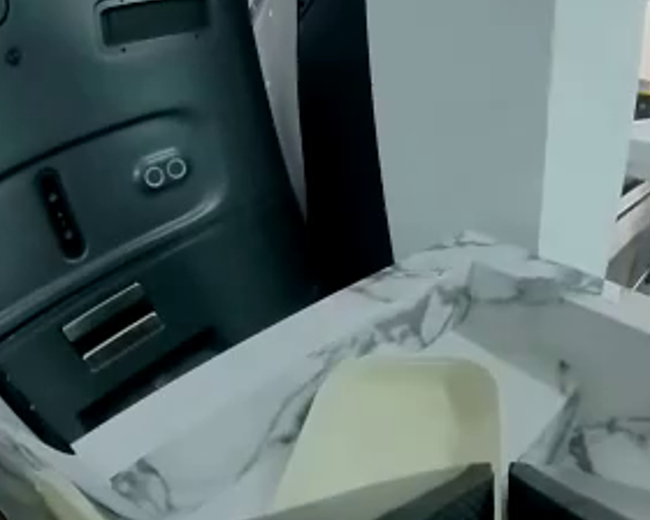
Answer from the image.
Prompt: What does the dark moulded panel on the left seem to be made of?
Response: It seems to be made of plastic.

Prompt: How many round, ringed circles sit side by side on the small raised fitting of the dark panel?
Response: There are two round circles on the fitting.

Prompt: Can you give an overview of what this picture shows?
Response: A pale cream, tray-like object rests in a white, grey-veined area with raised edges. A dark moulded panel with several fittings stands at the left, and a pale grey upright surface is behind. Two dark gripper tips show at the bottom edge.

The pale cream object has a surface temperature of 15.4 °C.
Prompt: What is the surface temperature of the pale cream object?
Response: 15.4 °C

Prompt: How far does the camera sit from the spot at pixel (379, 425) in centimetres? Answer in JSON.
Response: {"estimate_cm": 13.5}

